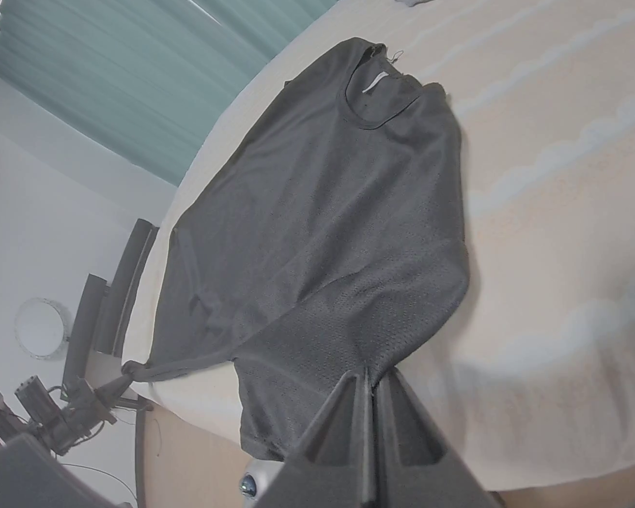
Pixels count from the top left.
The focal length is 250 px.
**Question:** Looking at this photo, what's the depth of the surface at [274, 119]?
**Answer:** Approx. 38.5 cm.

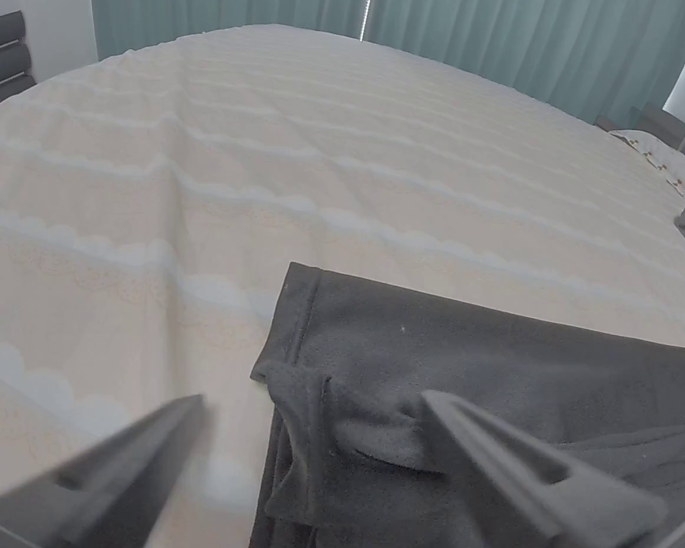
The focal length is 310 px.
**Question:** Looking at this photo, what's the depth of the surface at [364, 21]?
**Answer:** Approx. 115.0 cm.

